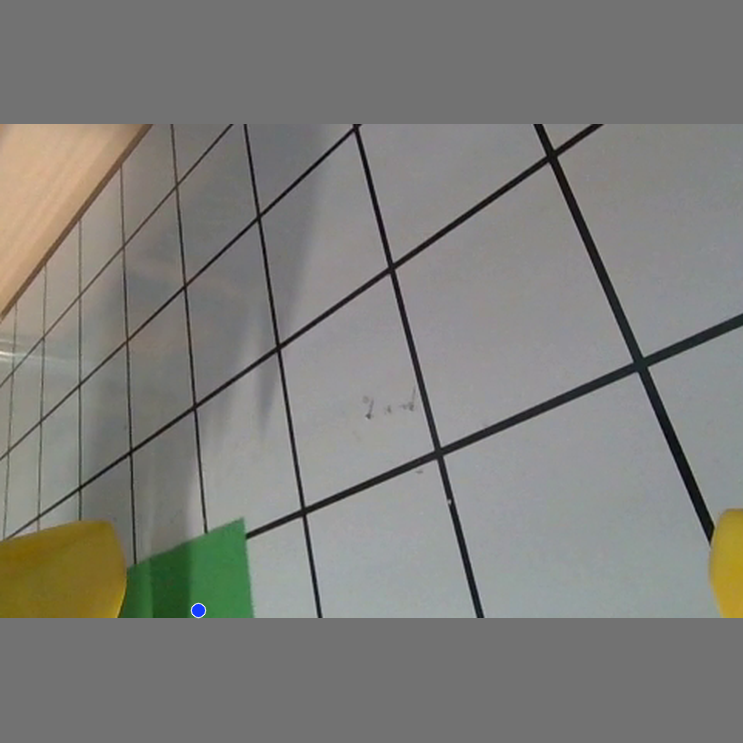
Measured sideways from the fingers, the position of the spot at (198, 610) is 13.0 centimetres to the left.
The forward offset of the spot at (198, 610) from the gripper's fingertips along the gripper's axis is 19.5 centimetres.
